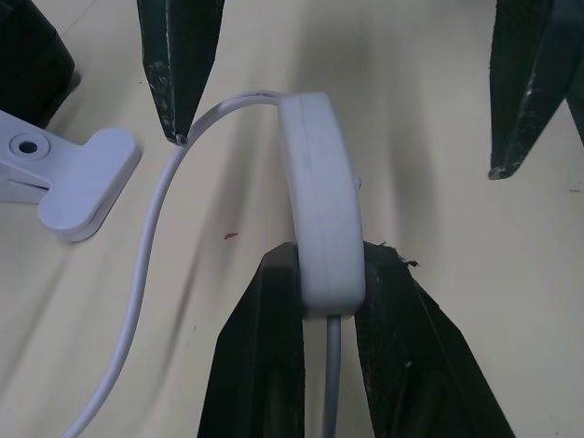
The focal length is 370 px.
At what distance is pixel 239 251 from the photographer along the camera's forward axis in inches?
6.89

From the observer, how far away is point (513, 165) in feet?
0.255

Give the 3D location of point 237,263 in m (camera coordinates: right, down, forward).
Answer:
(-0.025, 0.021, 0.172)

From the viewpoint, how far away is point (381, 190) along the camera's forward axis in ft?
0.594

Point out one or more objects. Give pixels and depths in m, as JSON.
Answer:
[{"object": "switch", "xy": [321, 204], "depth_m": 0.077}]

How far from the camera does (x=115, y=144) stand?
21.2cm

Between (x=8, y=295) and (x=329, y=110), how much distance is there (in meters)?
0.190

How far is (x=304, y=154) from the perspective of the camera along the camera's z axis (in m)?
0.082

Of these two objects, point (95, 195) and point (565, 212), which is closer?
point (565, 212)

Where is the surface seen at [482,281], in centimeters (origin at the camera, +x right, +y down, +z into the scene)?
(7.8, 2.6, 14.8)

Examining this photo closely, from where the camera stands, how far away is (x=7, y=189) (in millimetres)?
206

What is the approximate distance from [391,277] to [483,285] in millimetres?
96

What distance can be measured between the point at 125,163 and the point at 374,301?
183 mm

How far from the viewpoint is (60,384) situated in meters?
0.153

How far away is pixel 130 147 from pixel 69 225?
5.7cm

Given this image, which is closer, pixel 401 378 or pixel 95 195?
pixel 401 378

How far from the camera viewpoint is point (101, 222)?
0.649 ft

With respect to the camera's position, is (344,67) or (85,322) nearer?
(85,322)
